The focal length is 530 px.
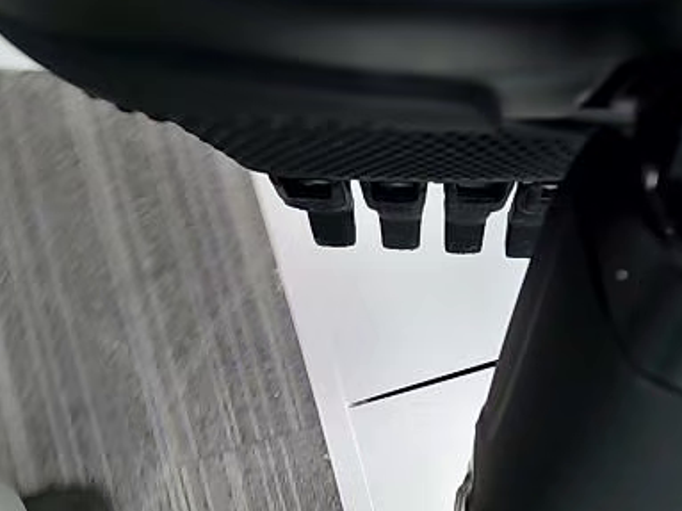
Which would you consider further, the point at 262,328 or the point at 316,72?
the point at 262,328

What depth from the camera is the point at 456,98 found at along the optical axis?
0.167 ft

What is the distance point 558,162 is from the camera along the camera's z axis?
2.92 inches

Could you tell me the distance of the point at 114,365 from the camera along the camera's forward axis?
0.56 m

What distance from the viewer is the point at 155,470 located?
54.3 centimetres

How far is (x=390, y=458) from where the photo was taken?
44.0 cm

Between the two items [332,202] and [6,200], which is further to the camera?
[6,200]

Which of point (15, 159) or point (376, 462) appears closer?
point (376, 462)

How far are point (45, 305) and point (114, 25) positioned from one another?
1.907ft

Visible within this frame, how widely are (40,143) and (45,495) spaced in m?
0.34

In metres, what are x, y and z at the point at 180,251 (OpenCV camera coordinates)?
(-0.167, 0.000, 0.619)

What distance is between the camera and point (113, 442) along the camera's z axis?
543 millimetres

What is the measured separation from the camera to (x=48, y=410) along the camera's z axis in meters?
0.54

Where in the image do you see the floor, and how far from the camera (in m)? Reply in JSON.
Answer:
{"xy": [59, 294], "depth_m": 0.574}

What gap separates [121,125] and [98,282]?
0.17 meters

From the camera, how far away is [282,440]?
585mm

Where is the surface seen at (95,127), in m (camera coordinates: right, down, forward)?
(-0.246, -0.126, 0.634)

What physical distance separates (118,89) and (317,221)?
0.09 meters
